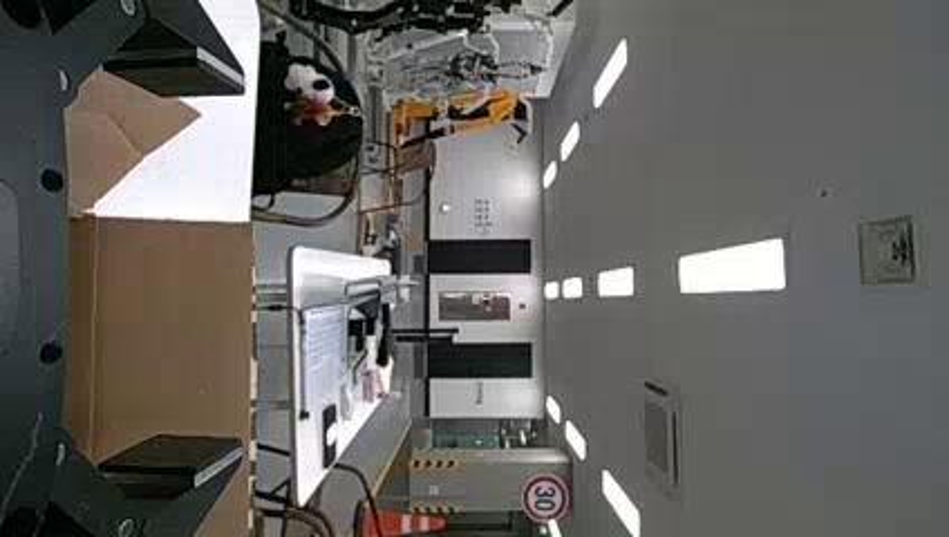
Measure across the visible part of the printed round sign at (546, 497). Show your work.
True size: about 45.8 cm
Edges: (522, 504), (567, 493)
Size in pixels = sqrt((567 - 522)^2 + (504 - 493)^2) = 46 px
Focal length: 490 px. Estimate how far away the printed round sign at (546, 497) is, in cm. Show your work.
Distance from the camera = focal length * true size / size in pixels = 490 * 45.8 / 46 = 487.9 cm
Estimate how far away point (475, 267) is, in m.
9.18
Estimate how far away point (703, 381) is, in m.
3.39
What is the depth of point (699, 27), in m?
3.48
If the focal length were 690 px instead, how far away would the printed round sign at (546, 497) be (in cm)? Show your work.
Distance from the camera = focal length * true size / size in pixels = 690 * 45.8 / 46 = 687.0 cm
